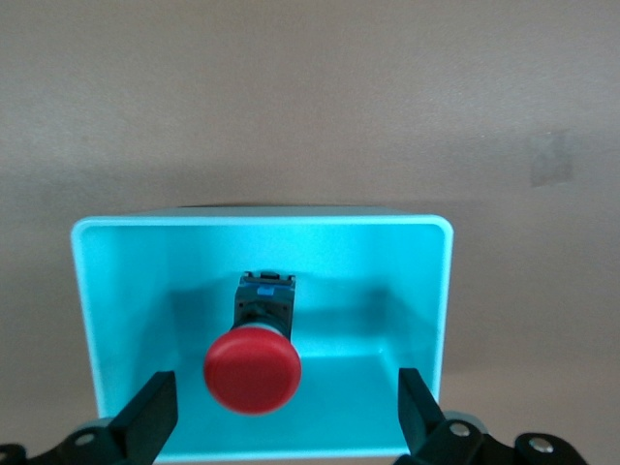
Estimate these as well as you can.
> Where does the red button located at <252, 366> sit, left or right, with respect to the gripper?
left
